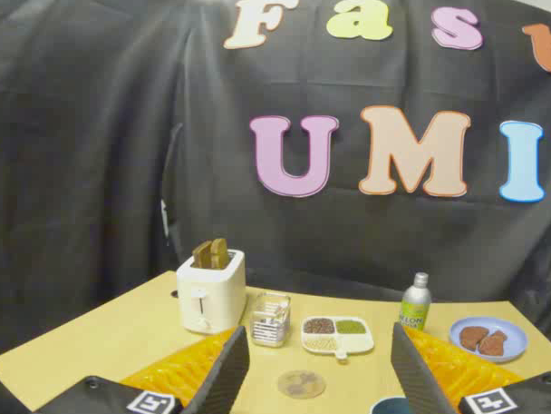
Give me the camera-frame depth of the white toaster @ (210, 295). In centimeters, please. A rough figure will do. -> 57 cm
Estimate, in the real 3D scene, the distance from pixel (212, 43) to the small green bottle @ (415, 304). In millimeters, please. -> 1184 mm
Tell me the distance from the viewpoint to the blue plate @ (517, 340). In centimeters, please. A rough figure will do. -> 43 cm
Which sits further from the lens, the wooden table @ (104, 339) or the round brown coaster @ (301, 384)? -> The wooden table
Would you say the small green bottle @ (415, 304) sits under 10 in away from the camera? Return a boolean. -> False
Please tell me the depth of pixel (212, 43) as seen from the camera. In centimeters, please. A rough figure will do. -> 97 cm
